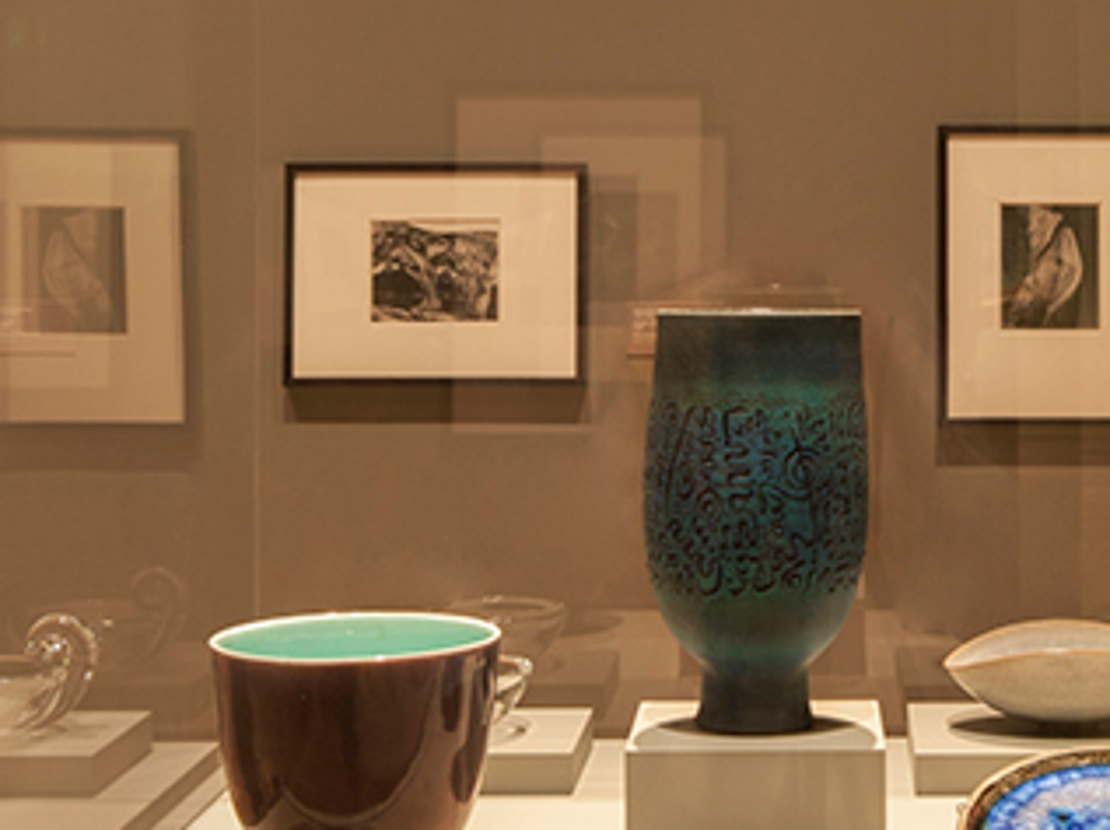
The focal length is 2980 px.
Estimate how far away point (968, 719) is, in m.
1.759
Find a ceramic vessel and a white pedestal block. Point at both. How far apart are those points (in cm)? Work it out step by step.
Ceramic vessel: pixel (758, 502), depth: about 168.3 cm
White pedestal block: pixel (1006, 740), depth: about 175.8 cm
Offset in the image plane: about 20.6 cm
Depth offset = 175.8 - 168.3 = 7.5 cm
Total distance = sqrt(offset in the image plane^2 + depth offset^2) = sqrt(20.6^2 + 7.5^2) = 21.9 cm
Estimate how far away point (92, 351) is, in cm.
168.8
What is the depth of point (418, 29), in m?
1.735
